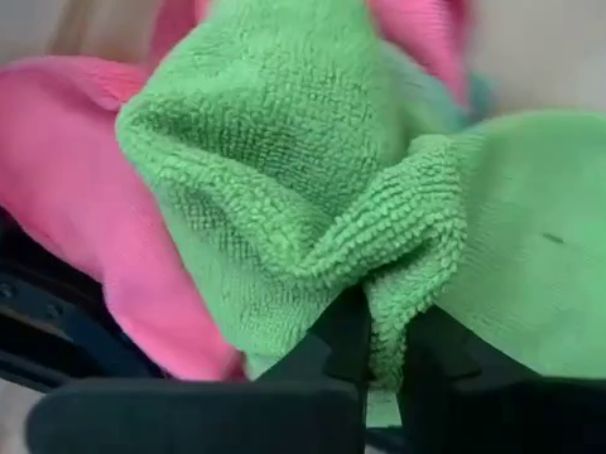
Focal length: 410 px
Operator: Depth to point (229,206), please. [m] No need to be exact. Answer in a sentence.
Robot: That's 0.10m.
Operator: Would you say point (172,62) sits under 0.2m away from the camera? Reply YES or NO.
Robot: YES.
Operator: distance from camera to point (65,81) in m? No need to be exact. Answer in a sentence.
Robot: I'd say 0.15m.
